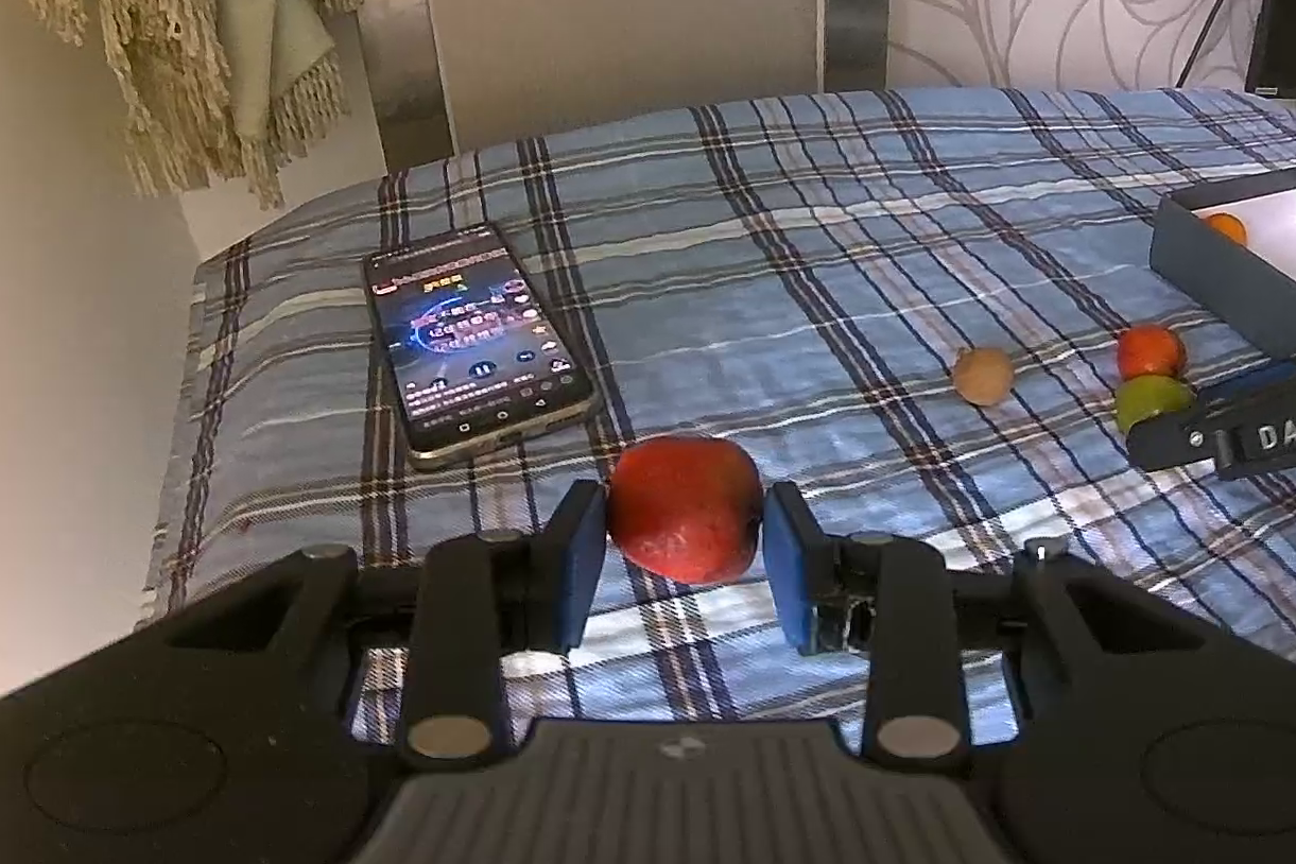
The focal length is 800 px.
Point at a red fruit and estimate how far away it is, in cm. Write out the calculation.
Location: (685, 510)
Edges: (678, 581), (691, 436)
Apparent span = sqrt((691 - 678)^2 + (581 - 436)^2) = 146 px
Actual span: about 2.9 cm
Distance from the camera = focal length * actual span / apparent span = 800 * 2.9 / 146 = 15.9 cm
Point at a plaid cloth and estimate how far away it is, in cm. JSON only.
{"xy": [773, 275], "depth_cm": 38.5}
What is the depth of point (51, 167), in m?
0.324
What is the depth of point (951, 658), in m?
0.071
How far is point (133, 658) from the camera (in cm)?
6.2
